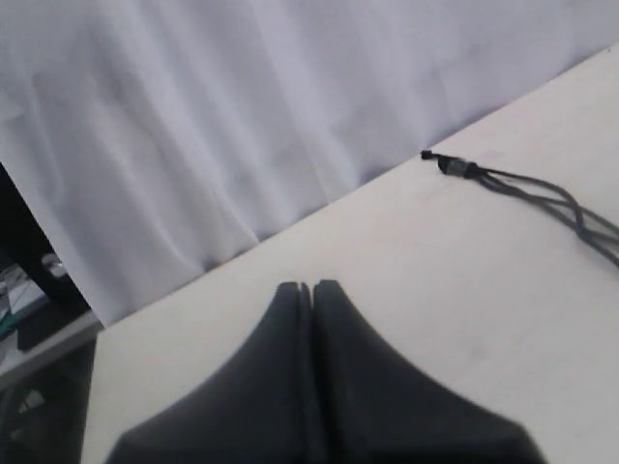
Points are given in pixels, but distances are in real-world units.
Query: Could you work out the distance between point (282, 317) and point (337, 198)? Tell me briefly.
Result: The distance separating point (282, 317) and point (337, 198) is roughly 71.6 centimeters.
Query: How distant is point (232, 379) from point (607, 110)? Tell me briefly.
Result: The Euclidean distance from point (607, 110) to point (232, 379) measures 78.0 centimeters.
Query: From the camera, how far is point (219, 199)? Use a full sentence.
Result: The distance between the camera and point (219, 199) comes out to 72.7 centimeters.
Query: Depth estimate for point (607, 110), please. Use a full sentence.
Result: From where the picture was taken, point (607, 110) is about 69.2 centimeters away.
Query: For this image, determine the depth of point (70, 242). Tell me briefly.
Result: Judging by eye, point (70, 242) is 68.1 centimeters from the camera.
